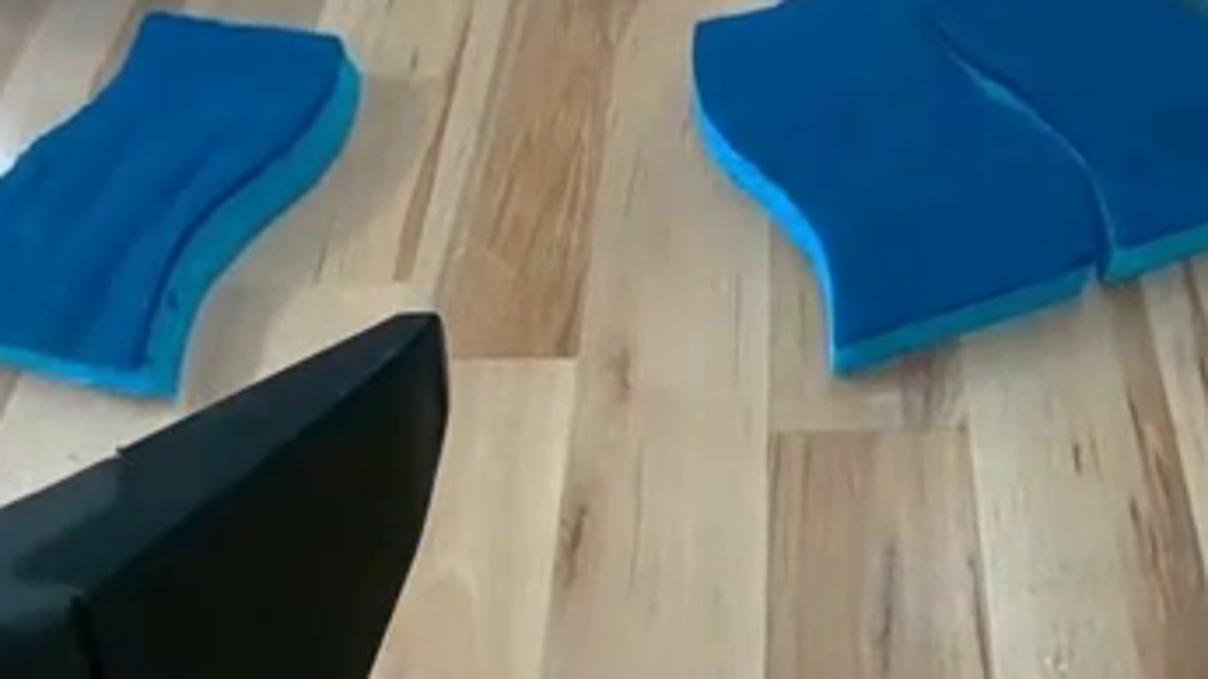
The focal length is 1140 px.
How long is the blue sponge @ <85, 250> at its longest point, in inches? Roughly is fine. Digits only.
4
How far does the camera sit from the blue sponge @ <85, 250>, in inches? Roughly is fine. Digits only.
11
